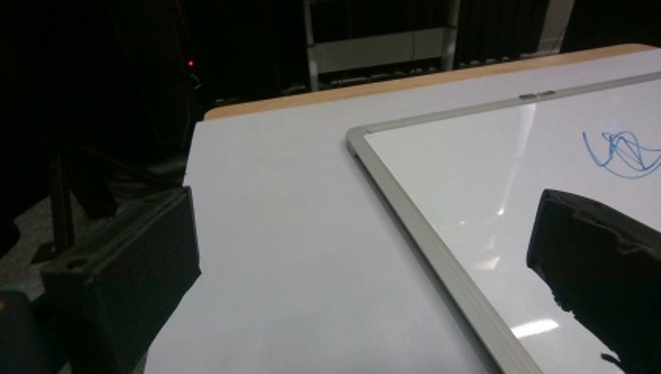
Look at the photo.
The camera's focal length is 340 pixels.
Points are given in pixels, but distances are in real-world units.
point column 145, row 338 / point column 290, row 253 distance	176 mm
depth reading for point column 145, row 338	66 mm
point column 537, row 161 camera distance	294 mm
nearer the camera, point column 158, row 343 or point column 402, row 257	point column 158, row 343
camera depth of point column 290, row 253	242 mm
camera proximity point column 437, row 130 vs point column 243, row 304	point column 243, row 304
Euclidean distance point column 243, row 304 to point column 402, row 257	107 mm
